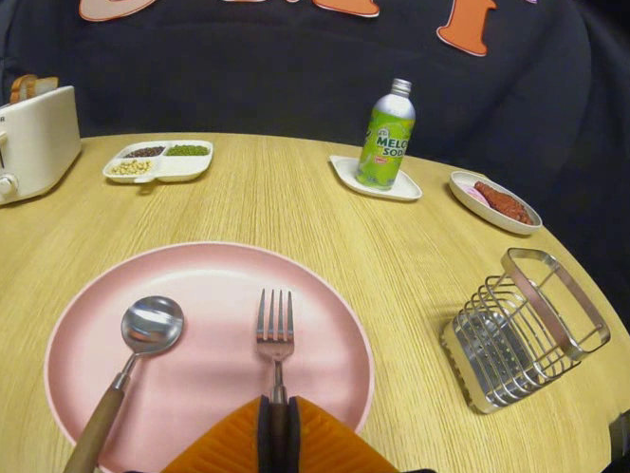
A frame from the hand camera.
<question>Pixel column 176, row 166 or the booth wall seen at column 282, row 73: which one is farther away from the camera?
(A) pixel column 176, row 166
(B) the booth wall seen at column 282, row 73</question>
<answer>B</answer>
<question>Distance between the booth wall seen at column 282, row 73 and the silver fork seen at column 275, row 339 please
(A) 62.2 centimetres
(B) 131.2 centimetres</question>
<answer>A</answer>
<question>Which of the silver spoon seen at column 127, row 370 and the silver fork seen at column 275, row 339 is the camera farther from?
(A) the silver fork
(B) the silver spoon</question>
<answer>A</answer>
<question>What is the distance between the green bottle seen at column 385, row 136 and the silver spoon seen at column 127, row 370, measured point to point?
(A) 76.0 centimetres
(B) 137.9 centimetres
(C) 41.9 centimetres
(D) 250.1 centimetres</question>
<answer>C</answer>
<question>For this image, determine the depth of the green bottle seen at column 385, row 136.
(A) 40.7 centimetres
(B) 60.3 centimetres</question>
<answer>A</answer>
